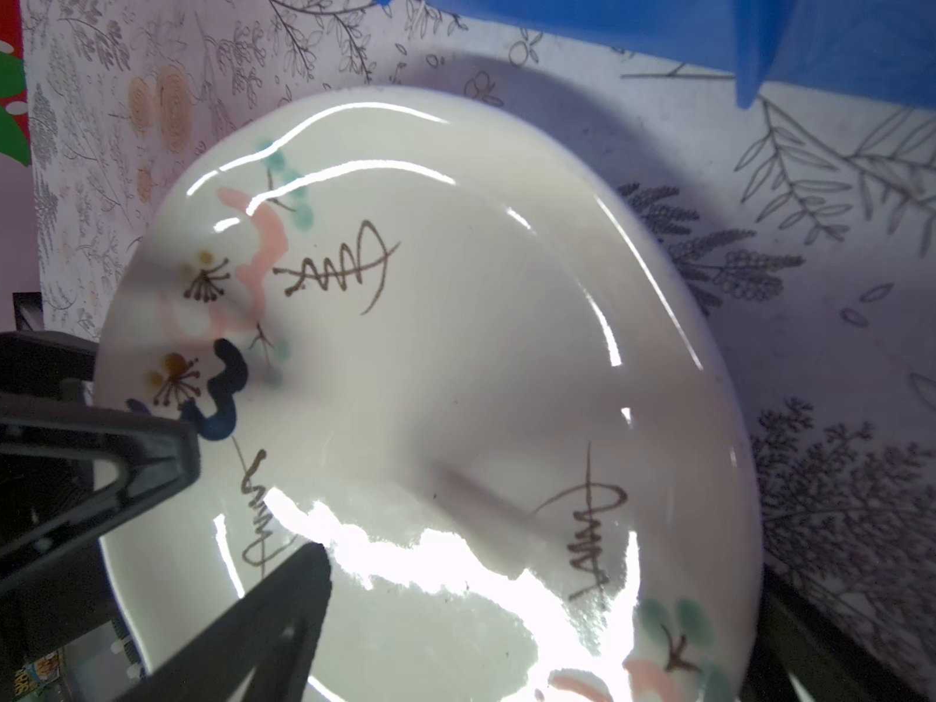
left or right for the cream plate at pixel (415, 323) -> Left
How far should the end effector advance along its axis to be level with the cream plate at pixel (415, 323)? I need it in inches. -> 1.8 in
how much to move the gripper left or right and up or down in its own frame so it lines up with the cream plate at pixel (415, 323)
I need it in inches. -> 1.2 in left, then 1.5 in up
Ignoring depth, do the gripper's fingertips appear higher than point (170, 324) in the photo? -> No
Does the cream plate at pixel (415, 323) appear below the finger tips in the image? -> No
